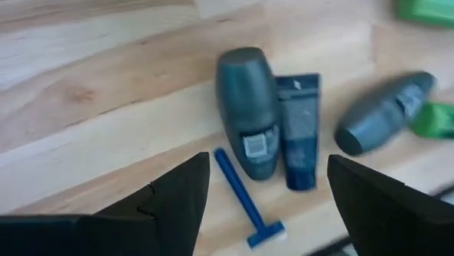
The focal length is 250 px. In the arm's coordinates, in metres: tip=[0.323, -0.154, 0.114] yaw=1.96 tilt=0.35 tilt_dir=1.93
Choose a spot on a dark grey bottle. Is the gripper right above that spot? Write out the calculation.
Dark grey bottle: pixel (246, 82)
Going straight down, the gripper lands at: (227, 114)
Offset right in the image ≈ 0.011 m
Offset up in the image ≈ 0.022 m
Image right, in the arm's axes = (cos(yaw), sin(yaw)) = (cos(1.96), sin(1.96)) = (-0.379, 0.925)
Image up, in the arm's axes = (-sin(yaw), cos(yaw)) = (-0.925, -0.379)
Move = offset right × image right + offset up × image up = 0.011 × (-0.379, 0.925) + 0.022 × (-0.925, -0.379) = (-0.025, 0.002) m
New position = tip + move = (0.323, -0.154) + (-0.025, 0.002) = (0.298, -0.152) m
Length of the move = √((-0.025)² + 0.002²) = 0.025 m
Lined up (within 0.02 m)? 0.025 ≥ 0.02, so no
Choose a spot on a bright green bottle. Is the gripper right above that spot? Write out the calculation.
Bright green bottle: pixel (445, 121)
Going straight down, the gripper lands at: (227, 114)
Offset right in the image ≈ 0.223 m
Offset up in the image ≈ -0.031 m
Image right, in the arm's axes = (cos(yaw), sin(yaw)) = (cos(1.96), sin(1.96)) = (-0.379, 0.925)
Image up, in the arm's axes = (-sin(yaw), cos(yaw)) = (-0.925, -0.379)
Move = offset right × image right + offset up × image up = 0.223 × (-0.379, 0.925) + (-0.031) × (-0.925, -0.379) = (-0.056, 0.218) m
New position = tip + move = (0.323, -0.154) + (-0.056, 0.218) = (0.267, 0.064) m
Length of the move = √((-0.056)² + 0.218²) = 0.225 m
Lined up (within 0.02 m)? 0.225 ≥ 0.02, so no
